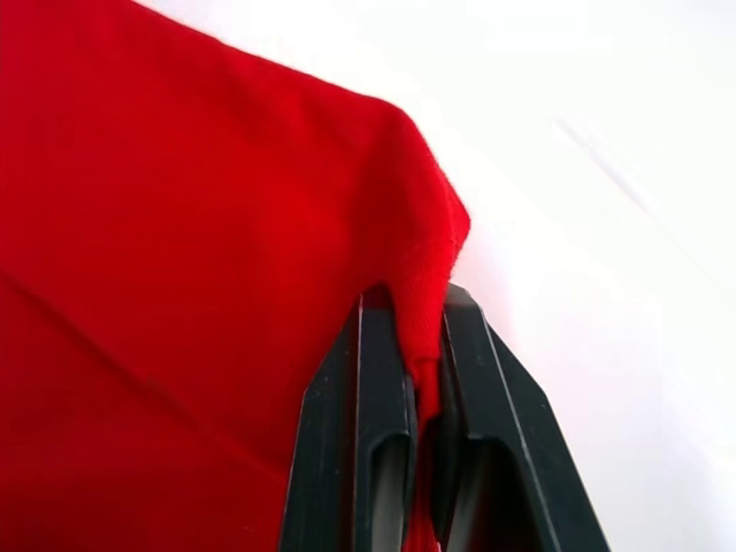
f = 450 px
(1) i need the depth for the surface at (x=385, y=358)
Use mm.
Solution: ~62 mm
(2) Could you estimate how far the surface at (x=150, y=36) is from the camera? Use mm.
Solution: ~140 mm
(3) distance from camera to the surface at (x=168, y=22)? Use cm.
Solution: ~14.2 cm
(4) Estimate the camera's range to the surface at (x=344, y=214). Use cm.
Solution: ~11.0 cm
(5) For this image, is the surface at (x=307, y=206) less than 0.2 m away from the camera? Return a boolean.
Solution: true
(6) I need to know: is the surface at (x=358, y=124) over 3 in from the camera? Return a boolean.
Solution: true
